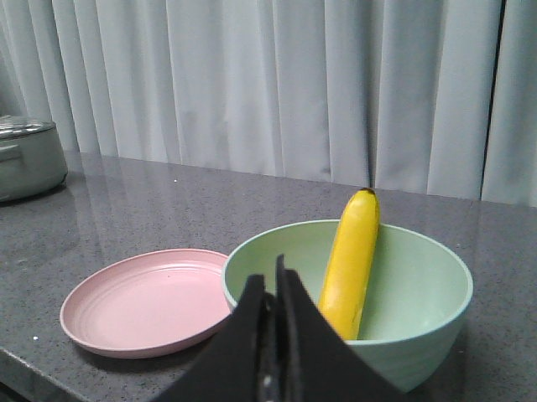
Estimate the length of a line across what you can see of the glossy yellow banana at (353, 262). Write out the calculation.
Actual span ≈ 3.9 cm
Edge pixels: (329, 258), (370, 266)
Span in pixels = √((370 - 329)² + (266 - 258)²) = 42 px
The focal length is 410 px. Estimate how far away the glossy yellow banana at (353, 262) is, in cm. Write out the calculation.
Distance from the camera = focal length · actual span / span in pixels = 410 · 3.9 / 42 = 38.1 cm
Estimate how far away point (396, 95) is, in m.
0.760
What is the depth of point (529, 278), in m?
0.492
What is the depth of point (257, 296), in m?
0.097
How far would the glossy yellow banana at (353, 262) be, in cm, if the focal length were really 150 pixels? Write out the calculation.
Distance from the camera = focal length · actual span / span in pixels = 150 · 3.9 / 42 = 13.9 cm
